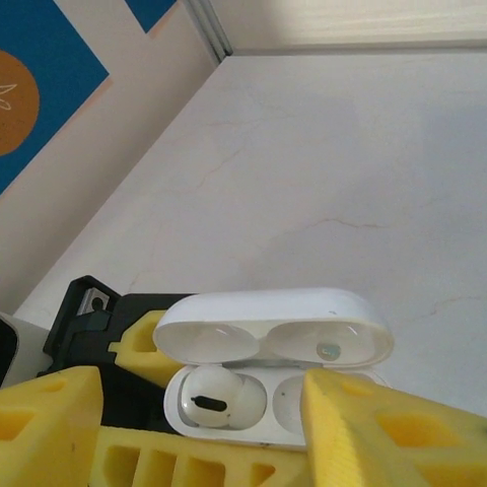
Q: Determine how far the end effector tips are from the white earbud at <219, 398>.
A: 0.7 centimeters.
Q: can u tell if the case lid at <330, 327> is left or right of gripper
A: Right.
